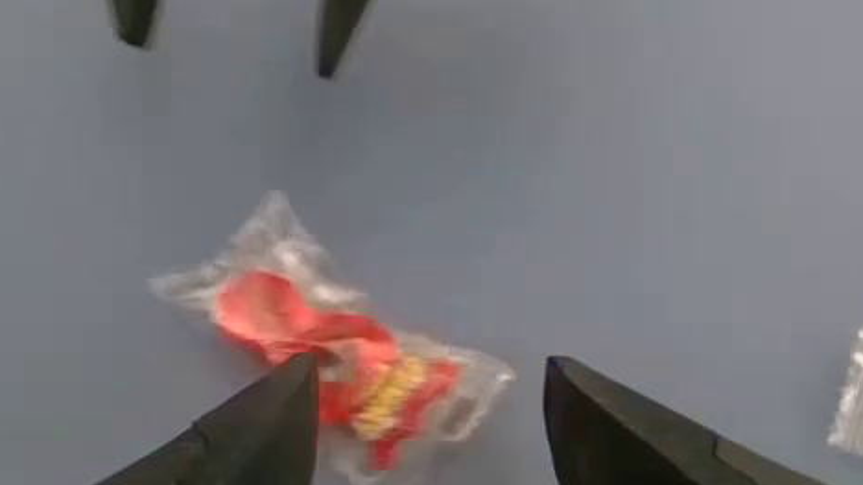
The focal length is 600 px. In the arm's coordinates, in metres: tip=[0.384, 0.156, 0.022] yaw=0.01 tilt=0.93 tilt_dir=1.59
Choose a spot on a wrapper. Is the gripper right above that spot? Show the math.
Wrapper: pixel (408, 388)
Where the gripper would land: (432, 418)
Offset right in the picture ≈ -0.005 m
Offset up in the picture ≈ 0.006 m
Picture right, in the arm's axes = (cos(yaw), sin(yaw)) = (cos(0.01), sin(0.01)) = (1.000, 0.010)
Picture up, in the arm's axes = (-sin(yaw), cos(yaw)) = (-0.010, 1.000)
Move = offset right × picture right + offset up × picture up = -0.005 × (1.000, 0.010) + 0.006 × (-0.010, 1.000) = (-0.005, 0.006) m
Target = tip + move = (0.384, 0.156) + (-0.005, 0.006) = (0.379, 0.162) m
Distance to move = √((-0.005)² + 0.006²) = 0.008 m
Lined up (within 0.02 m)? 0.008 < 0.02, so yes
